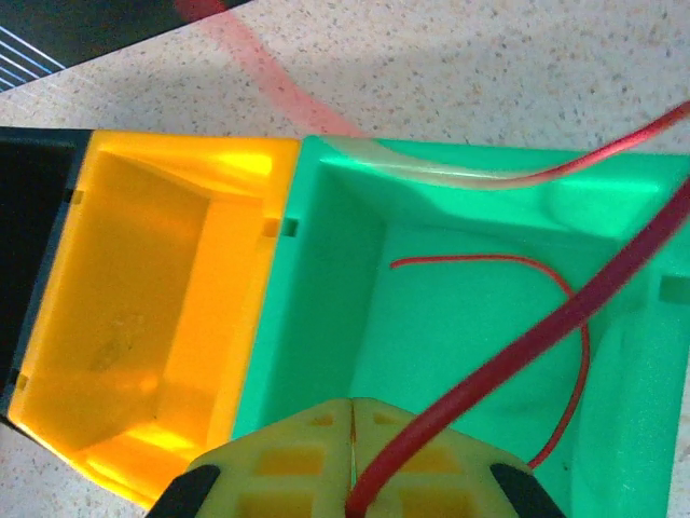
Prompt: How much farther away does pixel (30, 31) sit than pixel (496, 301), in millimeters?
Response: That's about 138 mm.

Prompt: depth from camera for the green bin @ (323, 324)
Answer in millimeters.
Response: The camera is 168 mm from the green bin @ (323, 324).

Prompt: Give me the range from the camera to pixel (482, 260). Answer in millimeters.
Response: That's 194 mm.

